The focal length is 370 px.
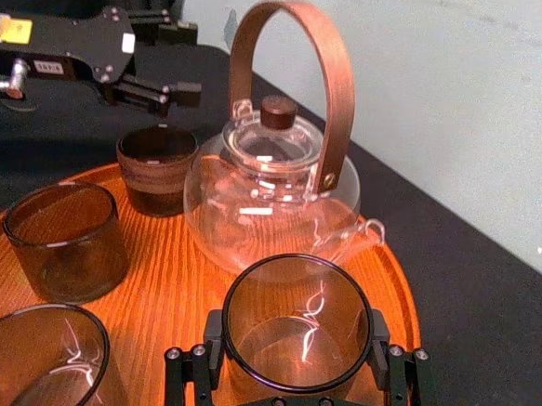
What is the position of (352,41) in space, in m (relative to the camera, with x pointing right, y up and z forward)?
(0.102, 0.202, 0.456)

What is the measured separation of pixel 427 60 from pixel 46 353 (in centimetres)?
40.7

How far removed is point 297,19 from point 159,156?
7.96 inches

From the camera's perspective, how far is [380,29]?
0.415m

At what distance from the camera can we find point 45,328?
0.194 meters

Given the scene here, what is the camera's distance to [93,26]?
30.3cm

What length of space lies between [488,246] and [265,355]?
25.8 centimetres

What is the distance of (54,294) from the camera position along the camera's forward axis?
0.828 feet

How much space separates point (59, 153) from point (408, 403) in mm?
423

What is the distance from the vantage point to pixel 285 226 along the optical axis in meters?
0.252

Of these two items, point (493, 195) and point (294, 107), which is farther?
point (493, 195)

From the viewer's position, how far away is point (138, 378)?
222mm

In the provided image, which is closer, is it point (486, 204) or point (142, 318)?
point (142, 318)

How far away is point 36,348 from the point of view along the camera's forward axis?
0.656 feet

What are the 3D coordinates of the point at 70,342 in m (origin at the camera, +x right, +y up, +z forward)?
(-0.114, -0.079, 0.208)

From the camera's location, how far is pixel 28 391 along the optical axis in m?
0.209

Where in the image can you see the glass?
[297, 332]

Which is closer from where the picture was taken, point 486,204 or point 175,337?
point 175,337
